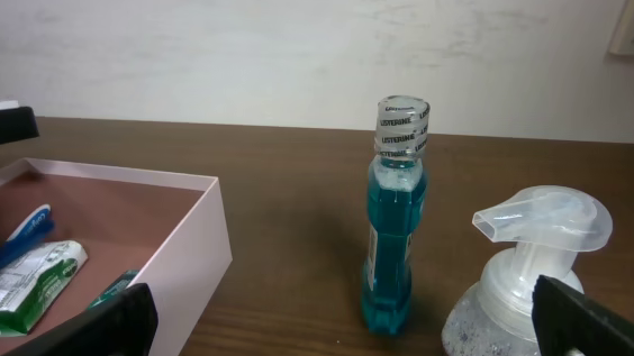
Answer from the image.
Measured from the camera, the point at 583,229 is 13.2 cm away.
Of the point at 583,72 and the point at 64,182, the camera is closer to the point at 64,182.
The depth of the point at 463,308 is 17.5 cm.
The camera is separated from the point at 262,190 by 46.5 cm.
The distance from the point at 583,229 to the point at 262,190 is 37.3 cm.
